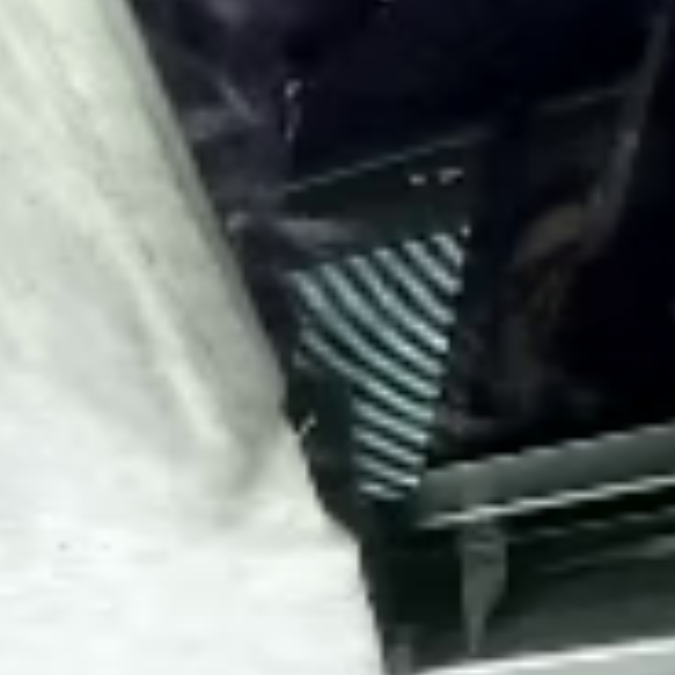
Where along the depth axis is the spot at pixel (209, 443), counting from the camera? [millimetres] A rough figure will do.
226
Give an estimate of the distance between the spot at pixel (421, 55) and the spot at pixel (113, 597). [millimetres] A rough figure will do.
109
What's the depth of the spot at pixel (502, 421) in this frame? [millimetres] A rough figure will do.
246
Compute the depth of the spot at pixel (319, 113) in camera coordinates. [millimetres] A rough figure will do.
210
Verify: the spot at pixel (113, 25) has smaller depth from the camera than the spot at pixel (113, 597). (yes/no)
yes
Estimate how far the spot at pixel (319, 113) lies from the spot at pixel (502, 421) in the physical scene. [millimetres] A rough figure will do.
60
